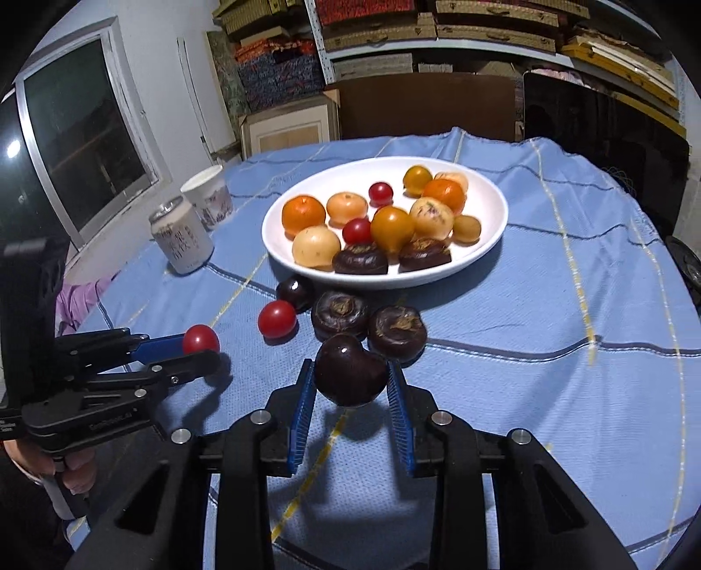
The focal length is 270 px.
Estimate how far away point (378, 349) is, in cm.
16.9
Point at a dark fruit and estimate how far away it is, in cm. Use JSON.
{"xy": [349, 375], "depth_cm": 11.2}
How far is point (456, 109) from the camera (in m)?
0.902
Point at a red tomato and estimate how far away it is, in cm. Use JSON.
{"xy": [276, 319], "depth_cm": 19.3}
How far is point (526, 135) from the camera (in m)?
0.798
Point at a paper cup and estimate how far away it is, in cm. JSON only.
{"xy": [205, 190], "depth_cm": 32.1}
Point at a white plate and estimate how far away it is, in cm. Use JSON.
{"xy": [485, 204], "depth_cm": 25.0}
